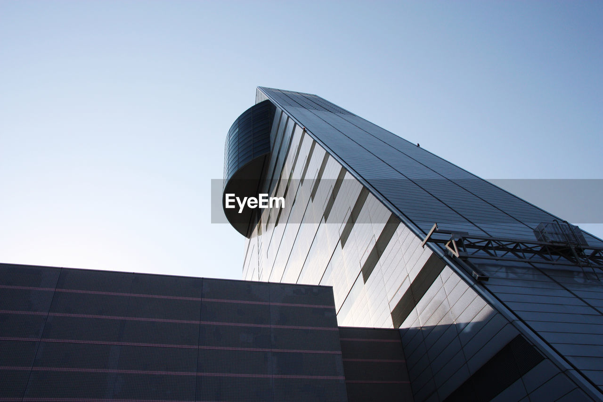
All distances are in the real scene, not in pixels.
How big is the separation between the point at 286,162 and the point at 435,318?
3125cm

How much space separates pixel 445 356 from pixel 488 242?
19.6 ft

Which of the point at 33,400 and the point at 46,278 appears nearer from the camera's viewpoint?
the point at 33,400

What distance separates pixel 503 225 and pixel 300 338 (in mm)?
14505

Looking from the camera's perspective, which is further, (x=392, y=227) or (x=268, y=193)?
(x=268, y=193)

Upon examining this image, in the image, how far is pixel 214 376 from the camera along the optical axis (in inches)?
714

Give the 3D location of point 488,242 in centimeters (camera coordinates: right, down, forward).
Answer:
(928, 204, 2161)

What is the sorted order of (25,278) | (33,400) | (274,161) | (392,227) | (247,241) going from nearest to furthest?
(33,400) → (25,278) → (392,227) → (274,161) → (247,241)

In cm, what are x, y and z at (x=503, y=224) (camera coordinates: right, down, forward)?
(1240, 141, 2666)

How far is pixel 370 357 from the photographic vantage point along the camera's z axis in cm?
2247

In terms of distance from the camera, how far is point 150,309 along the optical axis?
19984 millimetres

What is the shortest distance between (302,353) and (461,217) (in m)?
13.0

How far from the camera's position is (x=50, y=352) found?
17.5 metres

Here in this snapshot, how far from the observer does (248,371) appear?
18594mm

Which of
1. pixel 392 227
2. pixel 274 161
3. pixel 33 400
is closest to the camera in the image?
pixel 33 400

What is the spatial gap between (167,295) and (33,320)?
5.50 m

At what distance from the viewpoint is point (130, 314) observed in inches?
772

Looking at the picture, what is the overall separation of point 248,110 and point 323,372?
51.5 m

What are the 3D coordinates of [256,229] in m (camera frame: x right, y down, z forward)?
(-6.72, 4.34, 65.62)

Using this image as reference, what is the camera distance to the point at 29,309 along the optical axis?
1861 centimetres

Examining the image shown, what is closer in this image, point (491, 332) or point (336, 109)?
point (491, 332)

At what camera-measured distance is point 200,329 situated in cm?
1972

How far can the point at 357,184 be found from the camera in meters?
30.0
